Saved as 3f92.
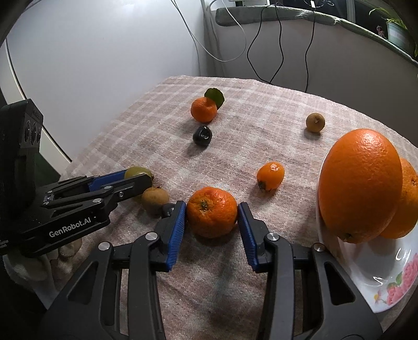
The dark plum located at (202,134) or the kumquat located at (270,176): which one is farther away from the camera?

dark plum

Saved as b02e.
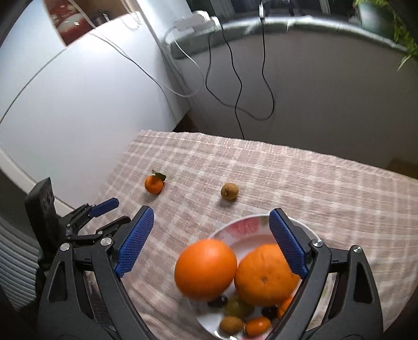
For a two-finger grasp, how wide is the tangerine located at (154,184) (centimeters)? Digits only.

4.0

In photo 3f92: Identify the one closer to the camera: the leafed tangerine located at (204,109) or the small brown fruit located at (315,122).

small brown fruit

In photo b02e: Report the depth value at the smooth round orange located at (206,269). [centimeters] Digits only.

12.7

